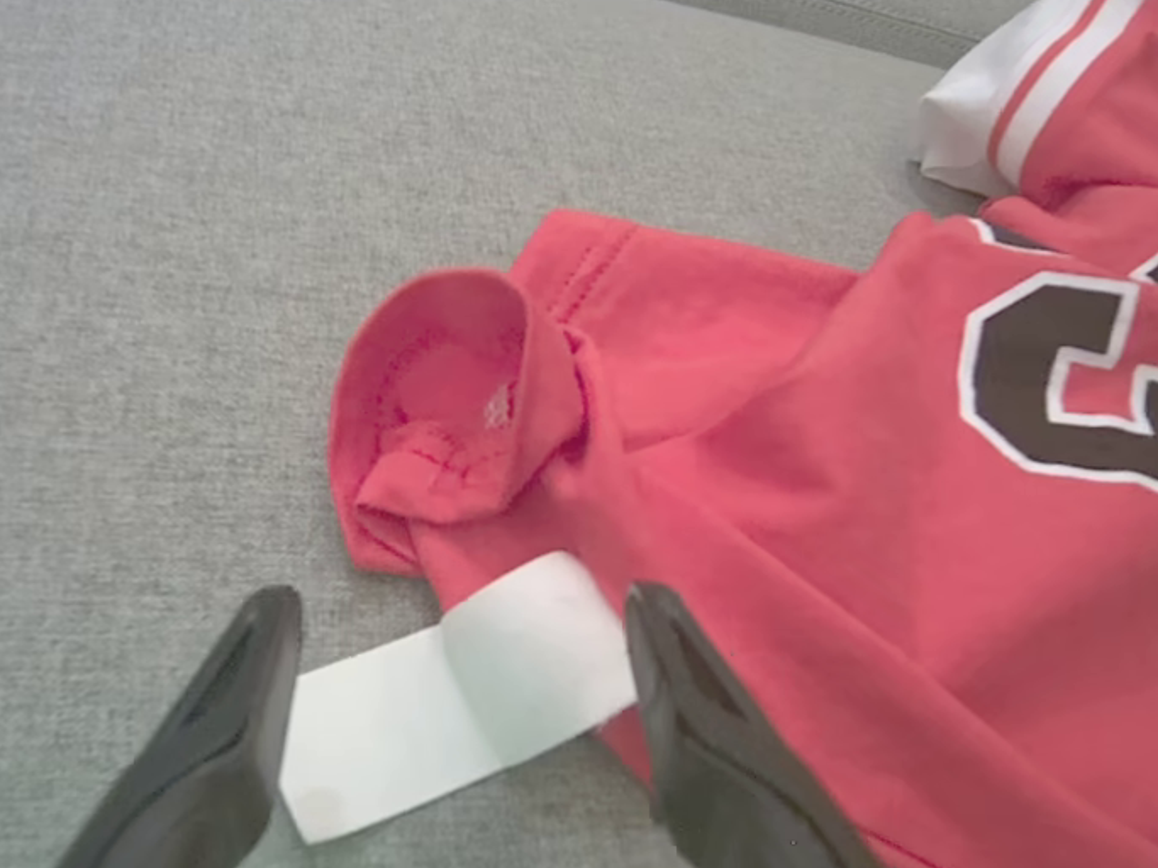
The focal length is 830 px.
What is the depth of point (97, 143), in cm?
18.0
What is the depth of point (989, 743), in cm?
12.3
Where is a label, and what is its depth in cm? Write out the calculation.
Pixel: (441, 694)
Edges: (412, 633), (484, 779)
Apparent span = √((484 - 412)² + (779 - 633)²) = 163 px
Real span ≈ 2.6 cm
Distance = focal length × real span / apparent span = 830 × 2.6 / 163 = 13.2 cm
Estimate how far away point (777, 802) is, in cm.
7.6
